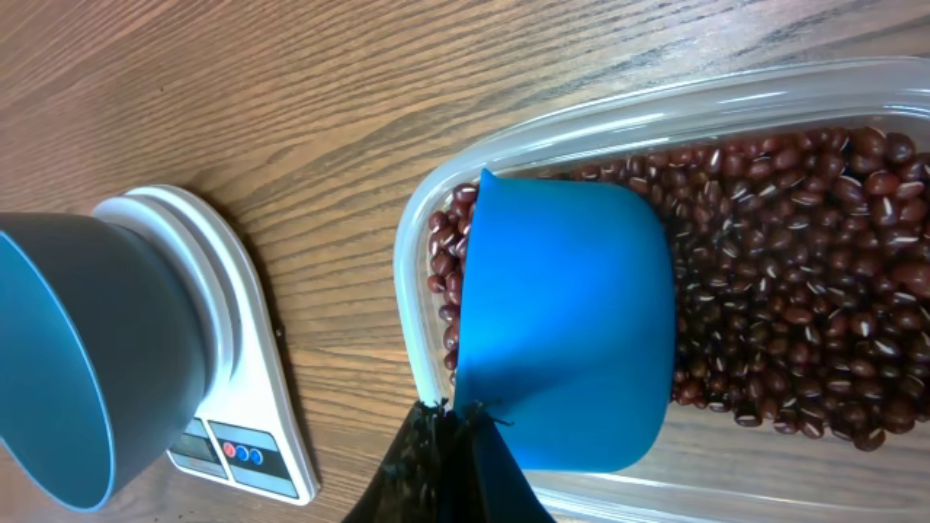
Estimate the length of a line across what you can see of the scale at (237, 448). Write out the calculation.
True size ≈ 21.9 cm
Opposite edges: (157, 186), (251, 492)
Size in the image = √((251 - 157)² + (492 - 186)²) = 320 px
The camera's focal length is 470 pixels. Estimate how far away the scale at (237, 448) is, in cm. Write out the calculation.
Depth = focal length · true size / size in the image = 470 · 21.9 / 320 = 32.2 cm
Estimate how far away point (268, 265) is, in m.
0.29
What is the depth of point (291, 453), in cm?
29.6
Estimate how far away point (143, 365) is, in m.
0.23
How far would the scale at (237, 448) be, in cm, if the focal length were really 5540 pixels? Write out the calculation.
Depth = focal length · true size / size in the image = 5540 · 21.9 / 320 = 379.1 cm
